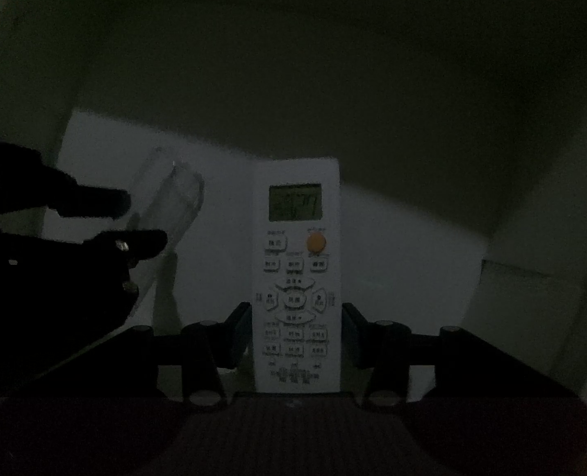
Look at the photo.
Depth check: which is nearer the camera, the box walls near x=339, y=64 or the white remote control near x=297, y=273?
the white remote control
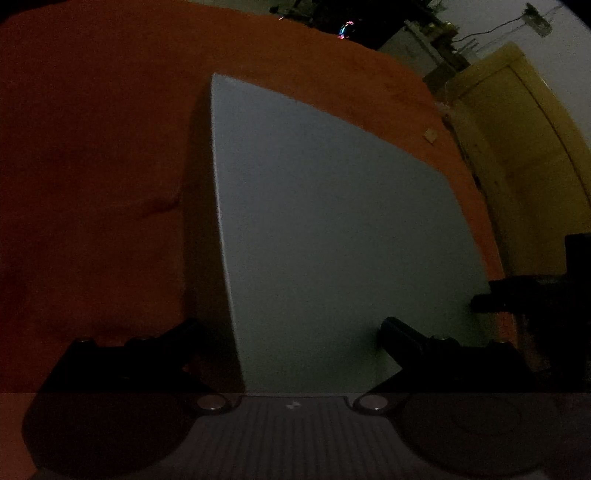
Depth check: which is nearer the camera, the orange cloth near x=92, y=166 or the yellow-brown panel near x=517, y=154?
the orange cloth
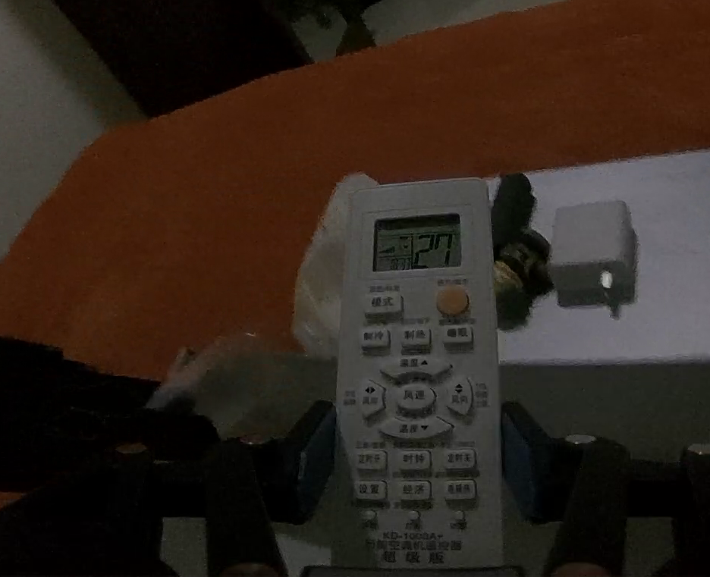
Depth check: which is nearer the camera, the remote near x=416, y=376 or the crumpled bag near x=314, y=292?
the remote
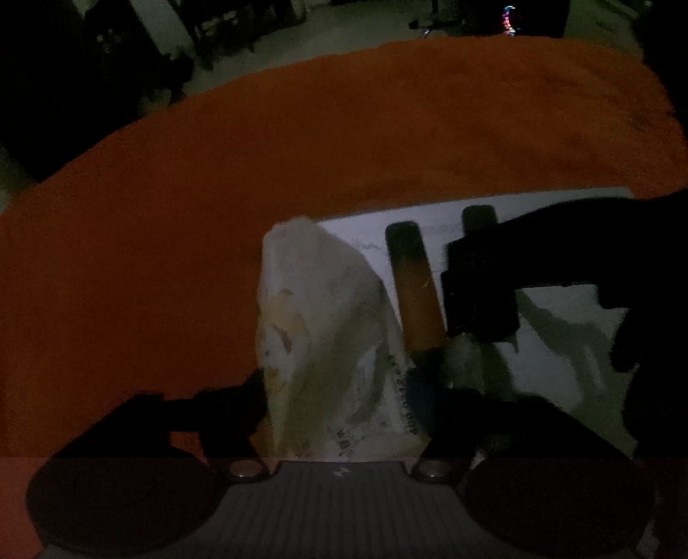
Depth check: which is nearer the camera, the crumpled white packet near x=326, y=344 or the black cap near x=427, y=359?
the crumpled white packet
